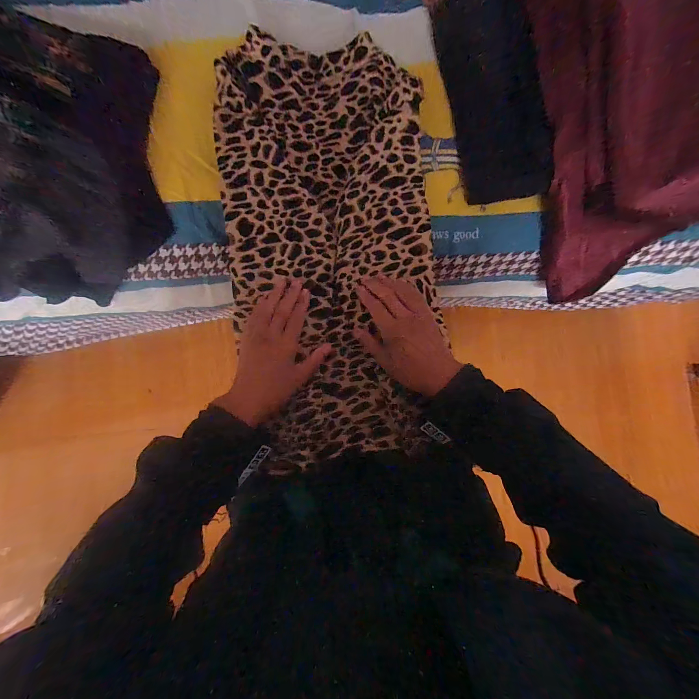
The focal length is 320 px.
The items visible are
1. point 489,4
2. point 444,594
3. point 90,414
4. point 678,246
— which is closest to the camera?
point 444,594

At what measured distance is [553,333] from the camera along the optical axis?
1066mm

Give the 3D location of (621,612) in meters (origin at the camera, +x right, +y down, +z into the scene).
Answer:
(0.260, 0.251, 0.301)

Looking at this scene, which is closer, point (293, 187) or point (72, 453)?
point (293, 187)

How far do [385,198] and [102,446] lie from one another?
1279mm

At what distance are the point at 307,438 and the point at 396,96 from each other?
477mm

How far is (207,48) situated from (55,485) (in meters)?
1.349

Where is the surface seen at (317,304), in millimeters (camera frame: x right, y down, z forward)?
(-44, -64, 440)

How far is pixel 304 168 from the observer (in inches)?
18.18

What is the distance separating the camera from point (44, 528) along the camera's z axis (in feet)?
3.406

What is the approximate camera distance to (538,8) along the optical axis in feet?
1.358

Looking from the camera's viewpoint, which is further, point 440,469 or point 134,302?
point 134,302

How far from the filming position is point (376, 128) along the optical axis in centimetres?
43.3

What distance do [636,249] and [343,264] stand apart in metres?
0.463

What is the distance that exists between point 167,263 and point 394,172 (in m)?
0.369

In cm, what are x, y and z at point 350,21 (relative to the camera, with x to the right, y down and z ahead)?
(0.1, -49.4, 47.5)

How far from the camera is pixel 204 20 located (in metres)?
0.452

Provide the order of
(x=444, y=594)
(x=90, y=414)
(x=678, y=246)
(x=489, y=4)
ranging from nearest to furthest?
(x=444, y=594), (x=489, y=4), (x=678, y=246), (x=90, y=414)

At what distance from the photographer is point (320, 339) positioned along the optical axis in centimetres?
43.8

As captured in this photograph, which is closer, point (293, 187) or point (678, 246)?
point (293, 187)

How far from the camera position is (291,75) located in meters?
0.439

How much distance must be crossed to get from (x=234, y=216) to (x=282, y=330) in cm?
17.1

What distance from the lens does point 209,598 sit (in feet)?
1.158
